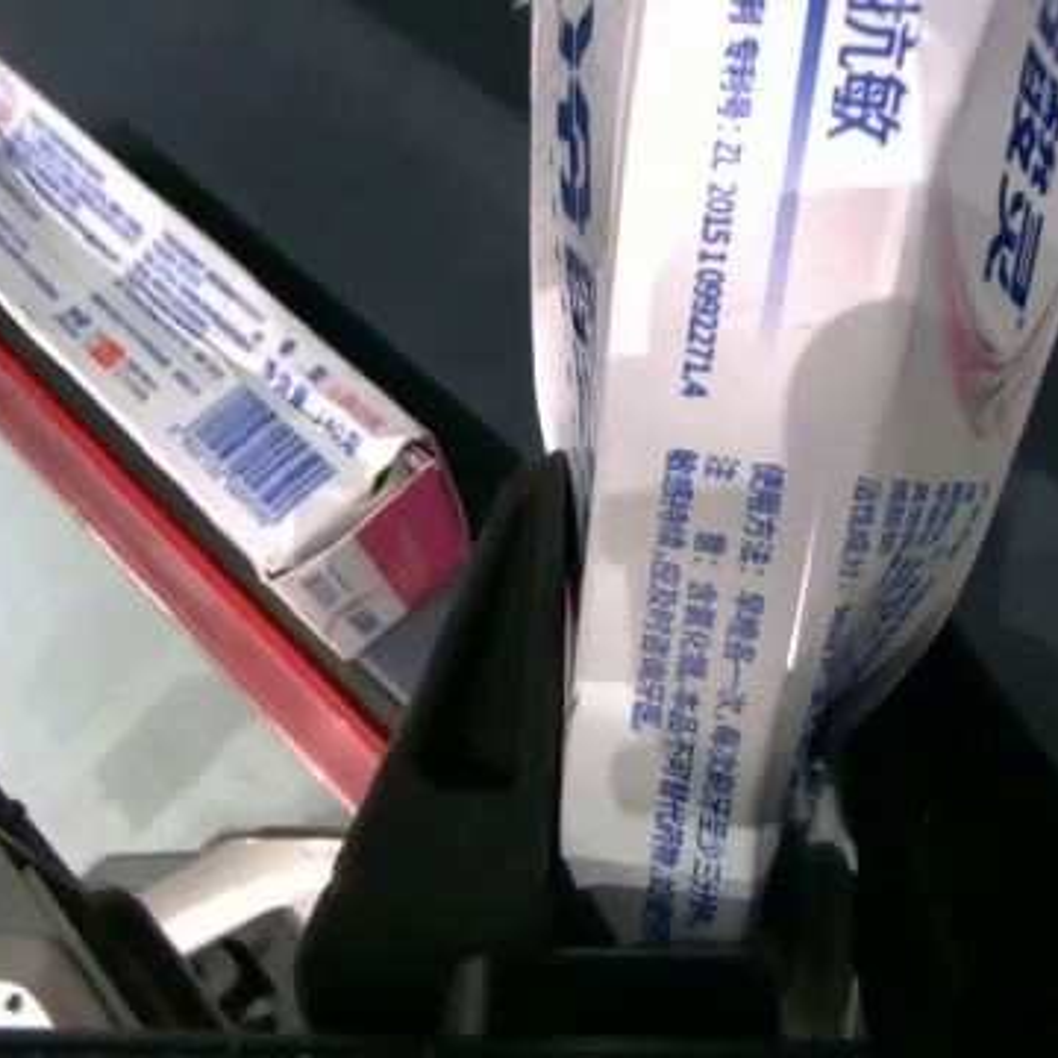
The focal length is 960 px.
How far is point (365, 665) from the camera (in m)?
0.24
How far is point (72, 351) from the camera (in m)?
0.21
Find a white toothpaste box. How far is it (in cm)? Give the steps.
Position in the image: (307, 465)
Edge pixels: (71, 375), (209, 243)
Span in pixels = sqrt((209 - 71)^2 + (375 - 243)^2) = 191 px
Physical span: about 4.2 cm
Distance = focal length * physical span / span in pixels = 960 * 4.2 / 191 = 21.1 cm
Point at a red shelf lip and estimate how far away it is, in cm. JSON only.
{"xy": [312, 709], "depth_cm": 24.8}
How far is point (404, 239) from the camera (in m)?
0.29
